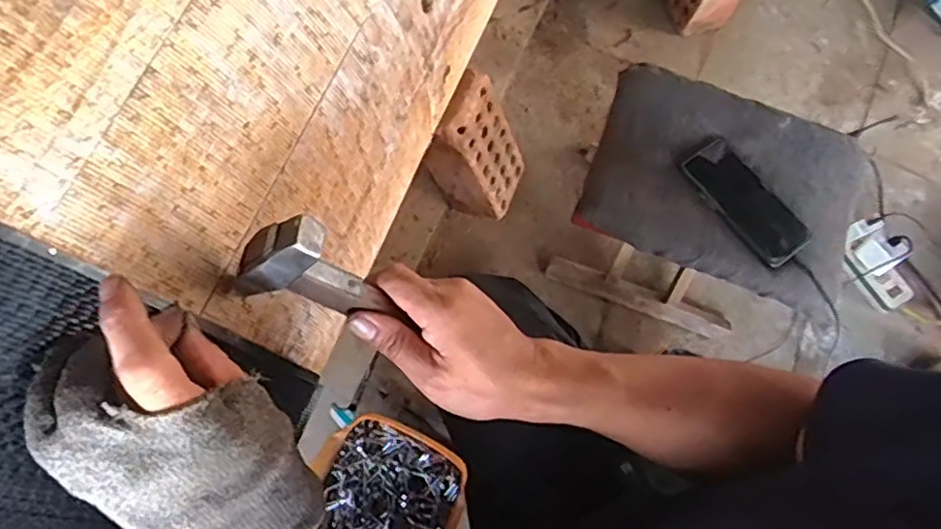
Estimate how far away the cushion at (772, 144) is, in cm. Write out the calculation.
Opposite edges: (598, 144), (846, 234)
Actual size ≈ 32.7 cm
Size in the image = √((846 − 598)² + (234 − 144)²) = 264 px
Focal length ≈ 630 px
Distance = focal length × actual size / size in the image = 630 × 32.7 / 264 = 78.0 cm
